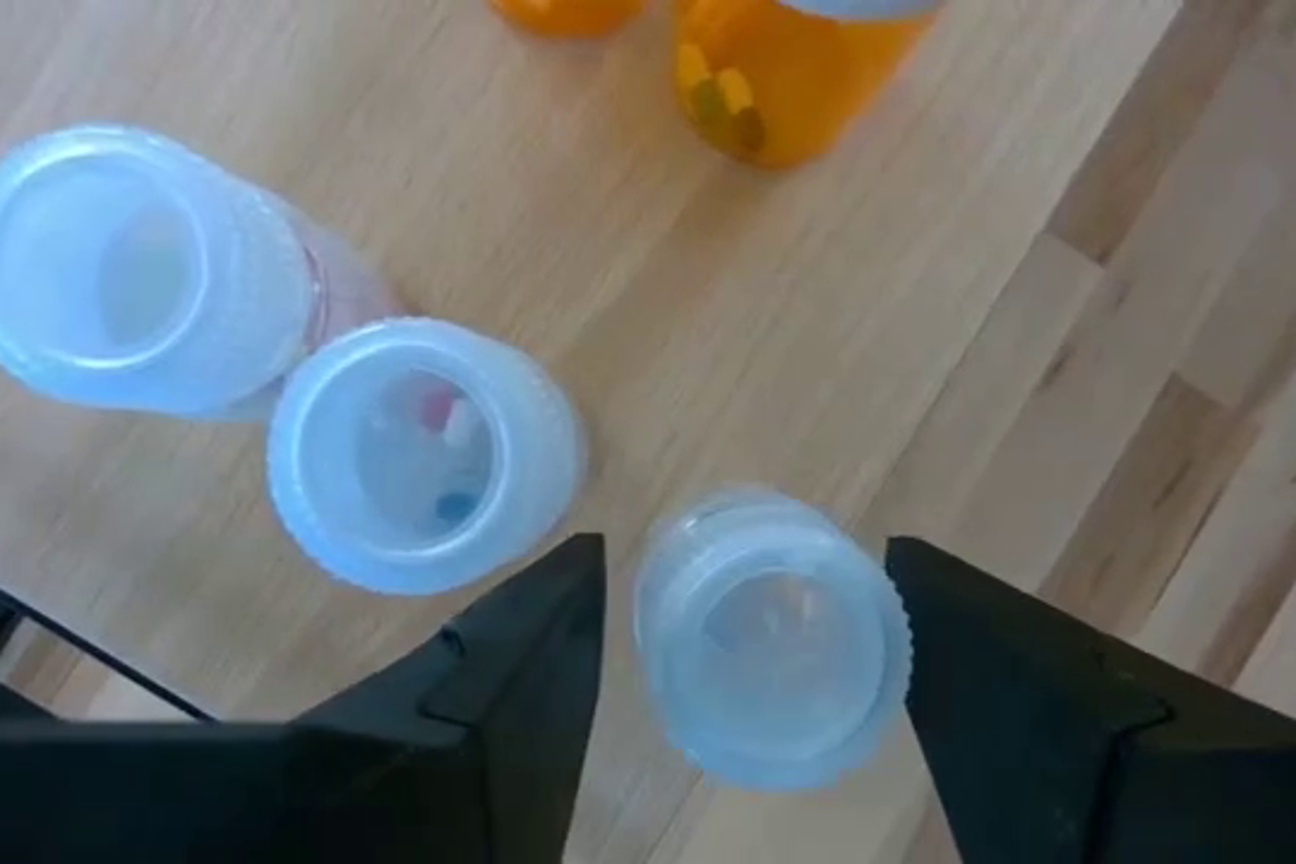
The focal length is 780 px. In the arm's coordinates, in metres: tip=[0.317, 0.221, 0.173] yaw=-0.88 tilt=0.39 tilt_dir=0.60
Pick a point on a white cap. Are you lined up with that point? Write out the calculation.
White cap: at (133, 272)
Going straight down, the gripper lands at: (761, 574)
Gap right in the image: about -0.075 m
Gap up in the image: about 0.038 m
Image right, in the arm's axes = (cos(yaw), sin(yaw)) = (cos(-0.88), sin(-0.88)) = (0.637, -0.771)
Image up, in the arm's axes = (-sin(yaw), cos(yaw)) = (0.771, 0.637)
Move = gap right * image right + gap up * image up = -0.075 * (0.637, -0.771) + 0.038 * (0.771, 0.637) = (-0.018, 0.082) m
New position = tip + move = (0.317, 0.221) + (-0.018, 0.082) = (0.299, 0.303) m
Length of the move = sqrt((-0.018)^2 + 0.082^2) = 0.084 m
Lined up (within 0.02 m)? 0.084 >= 0.02, so no
